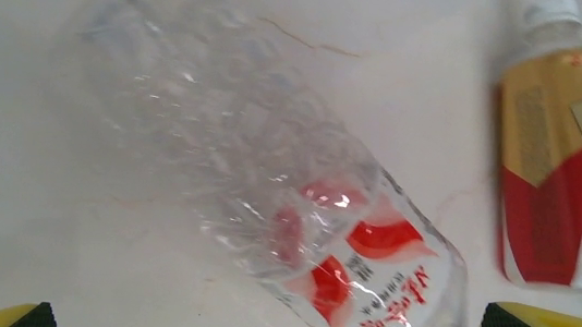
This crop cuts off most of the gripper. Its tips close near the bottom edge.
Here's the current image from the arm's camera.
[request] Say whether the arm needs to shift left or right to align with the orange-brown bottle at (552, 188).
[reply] right
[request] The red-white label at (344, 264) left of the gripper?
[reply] no
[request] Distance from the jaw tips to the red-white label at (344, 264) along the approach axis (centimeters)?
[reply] ~4.6 centimeters
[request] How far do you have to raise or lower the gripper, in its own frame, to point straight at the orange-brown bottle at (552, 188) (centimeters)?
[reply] 4.4 centimeters down
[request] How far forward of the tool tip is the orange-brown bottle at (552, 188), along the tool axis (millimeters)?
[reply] ~143 millimeters
